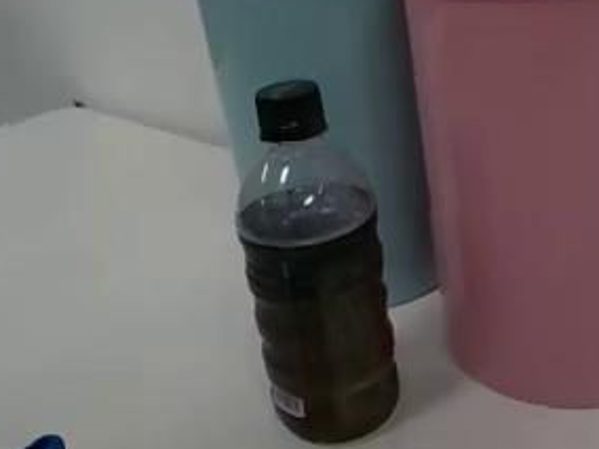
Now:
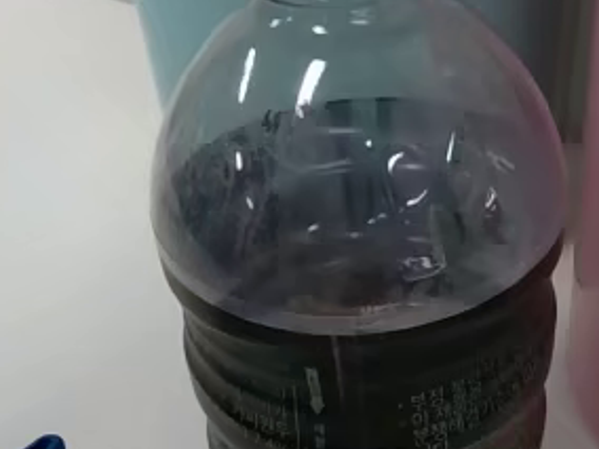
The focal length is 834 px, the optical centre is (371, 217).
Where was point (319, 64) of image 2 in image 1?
[286, 168]
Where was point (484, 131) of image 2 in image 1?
[337, 187]
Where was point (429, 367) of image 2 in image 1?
[320, 261]
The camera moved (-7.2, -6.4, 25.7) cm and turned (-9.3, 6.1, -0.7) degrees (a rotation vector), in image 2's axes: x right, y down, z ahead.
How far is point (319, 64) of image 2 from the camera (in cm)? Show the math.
Match in image 1: (286, 168)
Lens distortion: small
Corrected for the turn = (286, 168) rotated by (9.3, -6.1, 0.7) degrees = (193, 26)
Parallax in x = 193 - 319 = -126 px
Pixels from centre = 193 - 371 = -178 px
Depth = (focal length * move right - pixels from centre * move ahead) / parallax = (834 * (-7.2) - (-178) * 25.7) / (-126) = (-6004.8 - (-4574.6)) / (-126) = -1430.2 / (-126) = 11.4 cm
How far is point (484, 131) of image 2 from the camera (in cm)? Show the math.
Match in image 1: (337, 187)
Lens distortion: small
Corrected for the turn = (337, 187) rotated by (9.3, -6.1, 0.7) degrees = (247, 47)
Parallax in x = 247 - 484 = -237 px
Pixels from centre = 247 - 371 = -124 px
Depth = (focal length * move right - pixels from centre * move ahead) / parallax = (834 * (-7.2) - (-124) * 25.7) / (-237) = (-6004.8 - (-3186.8)) / (-237) = -2818 / (-237) = 11.9 cm
